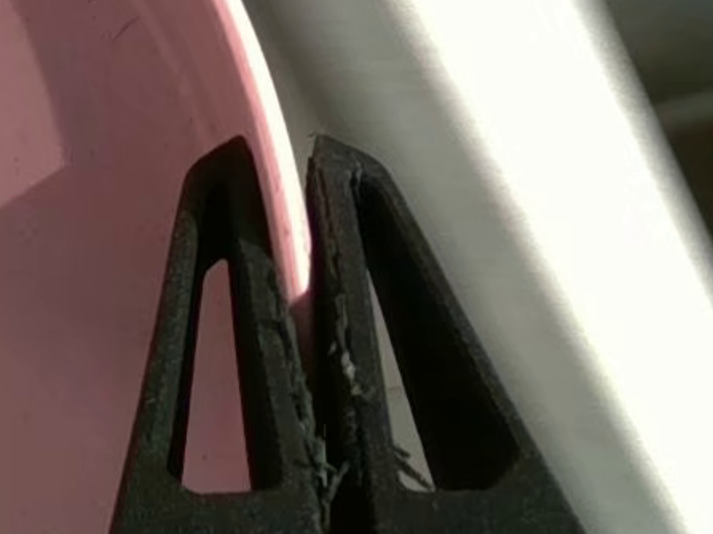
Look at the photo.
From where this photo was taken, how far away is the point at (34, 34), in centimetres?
14.9

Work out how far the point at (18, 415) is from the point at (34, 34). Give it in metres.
0.061

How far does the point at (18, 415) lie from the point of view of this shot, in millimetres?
164

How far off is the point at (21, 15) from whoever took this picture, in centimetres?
14.9

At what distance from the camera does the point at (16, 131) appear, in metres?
0.155

